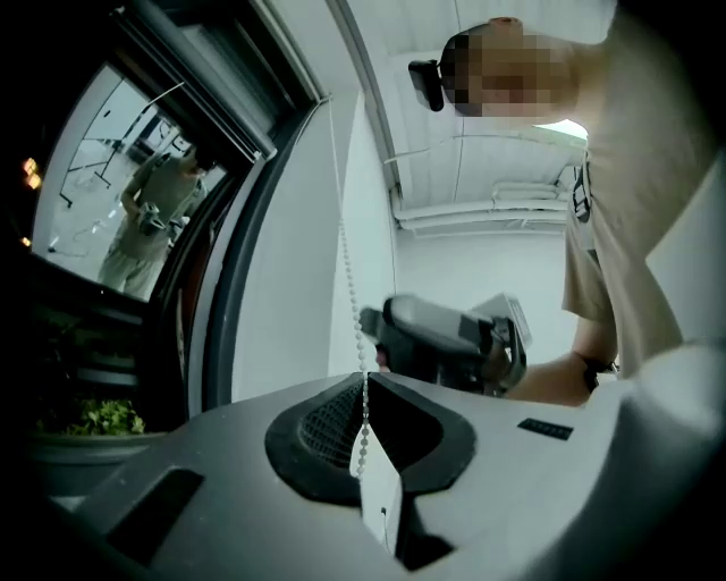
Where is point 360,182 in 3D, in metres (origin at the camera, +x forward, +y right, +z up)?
(0.482, -0.016, 0.342)

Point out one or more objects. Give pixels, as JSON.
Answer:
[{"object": "bead chain", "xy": [348, 272]}]

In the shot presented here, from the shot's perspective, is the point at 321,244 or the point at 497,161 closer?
the point at 321,244

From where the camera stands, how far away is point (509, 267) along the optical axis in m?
1.66

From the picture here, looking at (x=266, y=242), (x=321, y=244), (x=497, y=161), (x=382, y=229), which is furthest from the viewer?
(x=497, y=161)

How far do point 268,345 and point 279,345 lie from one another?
0.096 feet

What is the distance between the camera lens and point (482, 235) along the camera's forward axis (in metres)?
1.86

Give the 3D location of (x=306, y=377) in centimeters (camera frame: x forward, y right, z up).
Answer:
(24.2, -9.0, -13.2)

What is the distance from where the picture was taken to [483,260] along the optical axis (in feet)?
5.80

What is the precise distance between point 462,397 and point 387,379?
0.142ft

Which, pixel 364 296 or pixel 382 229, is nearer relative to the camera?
pixel 364 296

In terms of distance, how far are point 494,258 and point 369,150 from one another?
6.026 ft

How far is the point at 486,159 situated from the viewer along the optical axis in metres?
1.23

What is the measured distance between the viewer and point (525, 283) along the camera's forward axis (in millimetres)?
1561

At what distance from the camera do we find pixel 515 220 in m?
1.62

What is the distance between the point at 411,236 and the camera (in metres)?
2.09

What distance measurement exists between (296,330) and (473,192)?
2327 mm

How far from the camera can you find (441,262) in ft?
6.21
